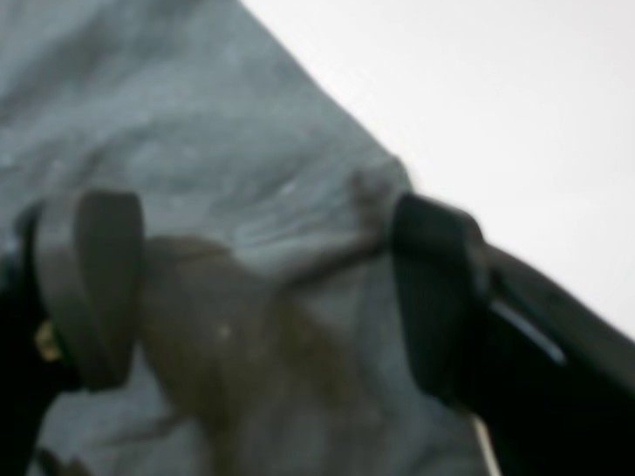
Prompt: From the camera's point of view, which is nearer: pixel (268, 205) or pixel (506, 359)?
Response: Pixel (506, 359).

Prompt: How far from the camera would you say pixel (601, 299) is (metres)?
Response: 0.117 m.

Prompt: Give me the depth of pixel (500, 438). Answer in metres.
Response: 0.078 m.

